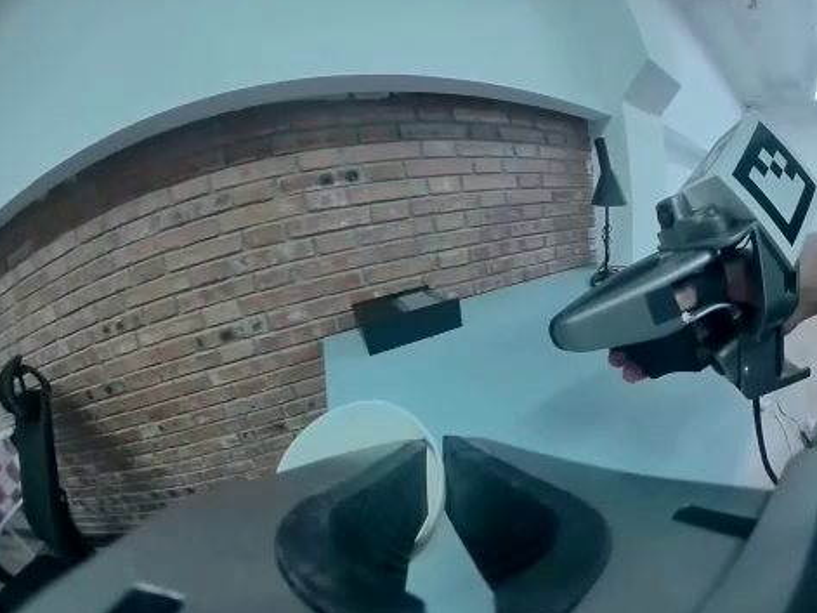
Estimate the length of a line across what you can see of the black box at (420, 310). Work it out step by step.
Real span: about 24.1 cm
Edge pixels: (360, 330), (454, 300)
Span in pixels = sqrt((454 - 360)^2 + (330 - 300)^2) = 99 px
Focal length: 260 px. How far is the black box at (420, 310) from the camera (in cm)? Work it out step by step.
Depth = focal length * real span / span in pixels = 260 * 24.1 / 99 = 63.3 cm
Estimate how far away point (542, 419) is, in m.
0.35
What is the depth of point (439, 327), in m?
0.66
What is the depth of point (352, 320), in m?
0.78
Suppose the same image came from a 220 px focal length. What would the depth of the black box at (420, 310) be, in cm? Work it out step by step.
Depth = focal length * real span / span in pixels = 220 * 24.1 / 99 = 53.6 cm
